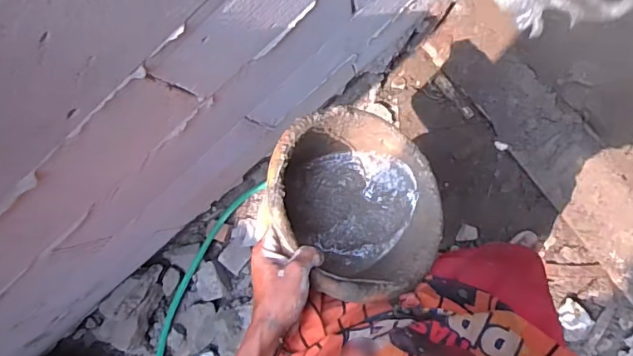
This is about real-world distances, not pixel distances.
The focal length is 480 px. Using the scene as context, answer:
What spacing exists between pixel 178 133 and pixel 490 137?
0.965 meters

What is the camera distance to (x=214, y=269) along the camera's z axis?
4.906 feet

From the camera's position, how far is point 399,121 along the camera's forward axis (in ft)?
4.661

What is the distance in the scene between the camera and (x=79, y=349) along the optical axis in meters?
1.621

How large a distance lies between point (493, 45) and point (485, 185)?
1.278 ft

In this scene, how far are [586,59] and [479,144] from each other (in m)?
0.341

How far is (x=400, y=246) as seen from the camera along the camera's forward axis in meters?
0.678

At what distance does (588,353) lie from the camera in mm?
1344

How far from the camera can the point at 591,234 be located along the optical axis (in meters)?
1.337

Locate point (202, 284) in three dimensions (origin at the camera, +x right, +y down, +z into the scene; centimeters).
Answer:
(-35.4, 32.8, 149.4)

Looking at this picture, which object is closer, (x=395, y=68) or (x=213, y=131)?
(x=213, y=131)

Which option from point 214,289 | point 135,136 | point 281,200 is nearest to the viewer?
point 281,200

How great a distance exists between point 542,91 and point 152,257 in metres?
1.184

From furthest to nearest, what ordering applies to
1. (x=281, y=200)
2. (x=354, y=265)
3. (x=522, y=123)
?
(x=522, y=123)
(x=354, y=265)
(x=281, y=200)

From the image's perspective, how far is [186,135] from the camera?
29.52 inches

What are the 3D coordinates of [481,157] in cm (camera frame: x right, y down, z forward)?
(47.4, -5.9, 138.6)

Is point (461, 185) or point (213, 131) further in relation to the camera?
point (461, 185)

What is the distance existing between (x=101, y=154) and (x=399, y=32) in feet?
2.737

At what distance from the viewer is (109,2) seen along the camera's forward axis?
36.5 centimetres

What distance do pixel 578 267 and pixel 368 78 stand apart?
2.633 feet

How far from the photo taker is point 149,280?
4.763 ft

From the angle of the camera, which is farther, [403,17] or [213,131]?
[403,17]

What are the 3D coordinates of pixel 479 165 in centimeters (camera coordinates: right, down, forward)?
(47.1, -3.7, 139.0)
